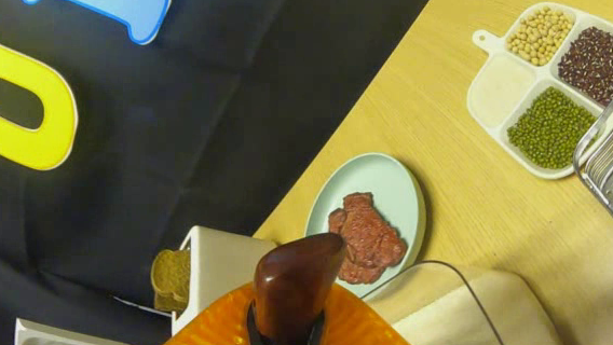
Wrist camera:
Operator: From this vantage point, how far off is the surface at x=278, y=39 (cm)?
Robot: Roughly 50.0 centimeters
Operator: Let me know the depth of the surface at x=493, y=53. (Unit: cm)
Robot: Roughly 32.4 centimeters
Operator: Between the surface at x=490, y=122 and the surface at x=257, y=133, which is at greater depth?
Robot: The surface at x=257, y=133
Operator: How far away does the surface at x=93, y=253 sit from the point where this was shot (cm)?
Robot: Roughly 76.3 centimeters
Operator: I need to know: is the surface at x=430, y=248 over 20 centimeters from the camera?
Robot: Yes
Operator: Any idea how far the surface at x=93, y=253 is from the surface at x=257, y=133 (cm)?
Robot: Roughly 59.1 centimeters
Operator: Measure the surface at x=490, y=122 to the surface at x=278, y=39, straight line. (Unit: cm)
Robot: Roughly 34.6 centimeters
